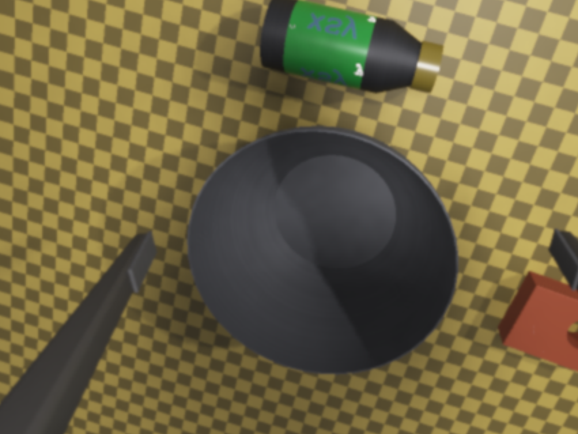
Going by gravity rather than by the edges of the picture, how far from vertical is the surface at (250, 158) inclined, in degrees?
Approximately 23°
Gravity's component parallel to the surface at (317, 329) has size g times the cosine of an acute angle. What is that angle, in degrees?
Approximately 24°
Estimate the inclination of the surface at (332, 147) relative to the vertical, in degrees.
Approximately 39°
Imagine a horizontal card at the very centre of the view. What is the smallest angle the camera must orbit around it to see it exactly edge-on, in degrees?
Approximately 63°
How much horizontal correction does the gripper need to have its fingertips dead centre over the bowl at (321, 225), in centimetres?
Approximately 9.7 centimetres
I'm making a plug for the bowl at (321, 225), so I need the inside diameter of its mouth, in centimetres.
Approximately 16.3 centimetres
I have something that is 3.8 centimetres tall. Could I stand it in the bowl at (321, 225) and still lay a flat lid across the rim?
Yes
